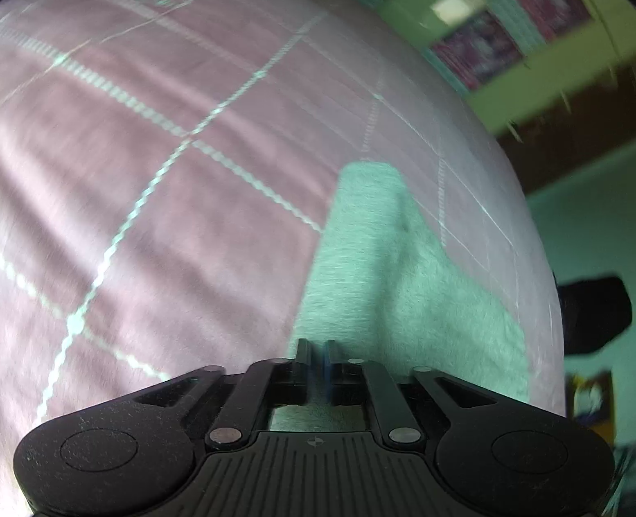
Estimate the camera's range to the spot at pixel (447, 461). 0.048 metres
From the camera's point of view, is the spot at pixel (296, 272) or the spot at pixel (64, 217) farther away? The spot at pixel (296, 272)
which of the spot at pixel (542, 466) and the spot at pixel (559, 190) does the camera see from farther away The spot at pixel (559, 190)
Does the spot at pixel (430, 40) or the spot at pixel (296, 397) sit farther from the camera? The spot at pixel (430, 40)
